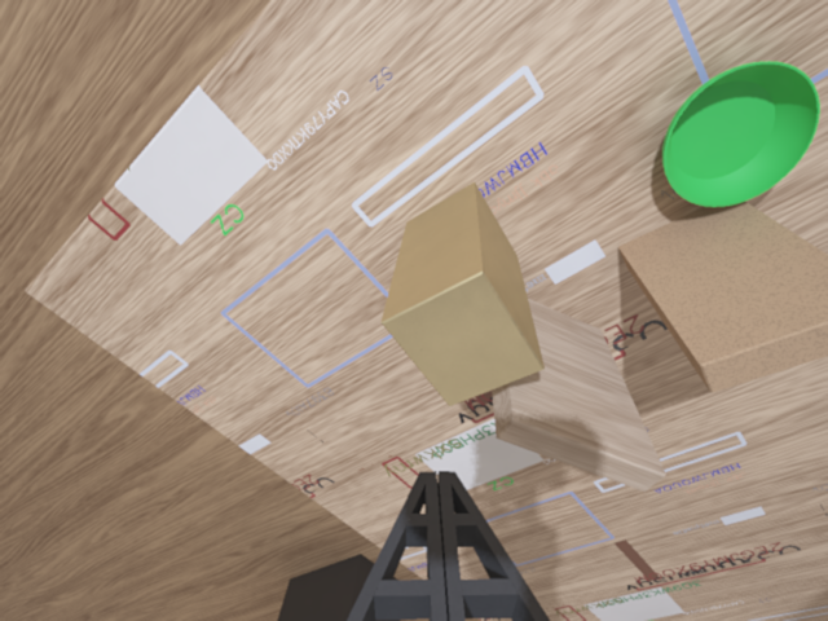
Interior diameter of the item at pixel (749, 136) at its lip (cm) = 7
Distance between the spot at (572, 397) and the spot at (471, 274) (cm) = 11
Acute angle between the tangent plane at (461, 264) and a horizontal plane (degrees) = 90
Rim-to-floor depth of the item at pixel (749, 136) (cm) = 2
